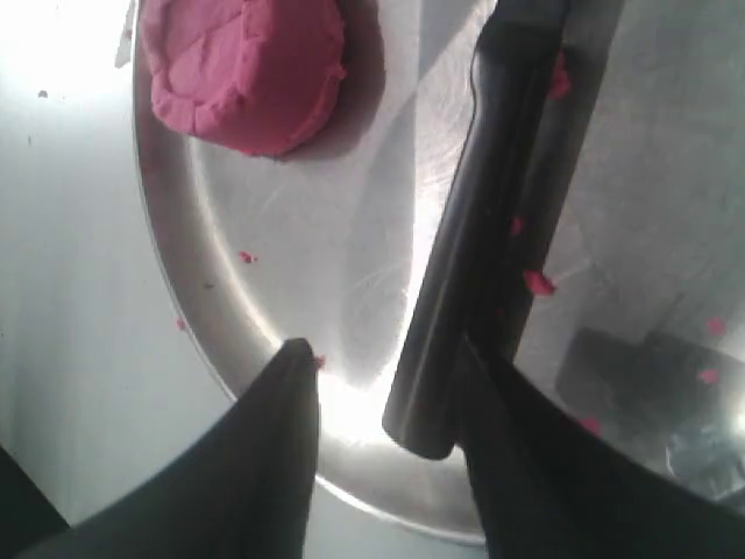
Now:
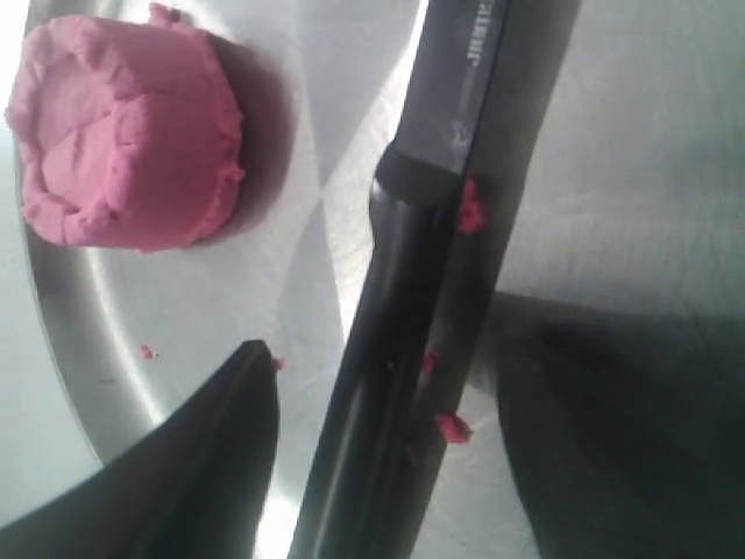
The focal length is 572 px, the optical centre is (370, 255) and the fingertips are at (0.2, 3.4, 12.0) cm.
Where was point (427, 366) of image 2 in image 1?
[516, 228]
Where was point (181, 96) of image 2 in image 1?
[300, 0]
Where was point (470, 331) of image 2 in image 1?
[558, 188]
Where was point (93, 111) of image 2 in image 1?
[221, 16]
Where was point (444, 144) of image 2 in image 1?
[542, 8]
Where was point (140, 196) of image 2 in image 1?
[265, 83]
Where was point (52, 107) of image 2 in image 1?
[182, 17]
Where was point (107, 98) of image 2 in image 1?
[236, 2]
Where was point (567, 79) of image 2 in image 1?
out of view
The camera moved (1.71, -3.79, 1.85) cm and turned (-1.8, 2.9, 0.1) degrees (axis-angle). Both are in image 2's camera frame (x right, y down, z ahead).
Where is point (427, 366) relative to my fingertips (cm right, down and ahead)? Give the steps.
In image 1: (516, 228)
Lens distortion: small
Corrected for the turn = (516, 228) rotated by (1.8, -2.9, -0.1) degrees = (486, 210)
Parallax in y = 210 − 366 = -156 px
Pixels from centre = 210 − 255 = -45 px
Depth = (focal length × move down − pixels from centre × move ahead) ÷ parallax = (572 × (-3.79) − (-45) × 1.85) ÷ (-156) = (-2167.88 − (-83.25)) ÷ (-156) = -2084.63 ÷ (-156) = 13.4 cm
Right of the camera = (x − centre x) × depth ÷ focal length = (427 − 370) × 13.4 ÷ 572 = 1.3 cm
Down from the camera = (y − centre y) × depth ÷ focal length = (366 − 255) × 13.4 ÷ 572 = 2.6 cm
From the fingertips = (right, down, depth) − fingertips = (1.3, 2.6, 13.4) − (0.2, 3.4, 12.0) = (1.1, -0.8, 1.4) cm
Between the fingers? no
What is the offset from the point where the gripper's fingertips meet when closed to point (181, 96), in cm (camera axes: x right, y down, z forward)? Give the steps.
In image 1: (300, 0)
Lens distortion: small
Corrected for the turn = (300, 0) rotated by (1.8, -2.9, -0.1) degrees = (269, -24)
Parallax in y = -24 − 96 = -120 px
Pixels from centre = -24 − 255 = -279 px
Depth = (focal length × move down − pixels from centre × move ahead) ÷ parallax = (572 × (-3.79) − (-279) × 1.85) ÷ (-120) = (-2167.88 − (-516.15)) ÷ (-120) = -1651.73 ÷ (-120) = 13.8 cm
Right of the camera = (x − centre x) × depth ÷ focal length = (181 − 370) × 13.8 ÷ 572 = -4.6 cm
Down from the camera = (y − centre y) × depth ÷ focal length = (96 − 255) × 13.8 ÷ 572 = -3.8 cm
From the fingertips = (right, down, depth) − fingertips = (-4.6, -3.8, 13.8) − (0.2, 3.4, 12.0) = (-4.8, -7.2, 1.8) cm
Between the fingers? no
